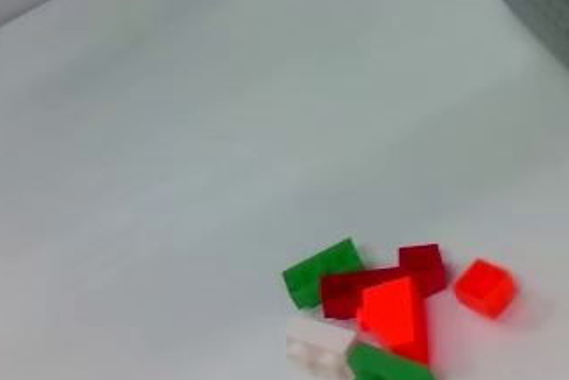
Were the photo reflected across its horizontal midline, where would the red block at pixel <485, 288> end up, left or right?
right
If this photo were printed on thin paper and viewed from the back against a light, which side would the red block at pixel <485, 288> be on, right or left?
left
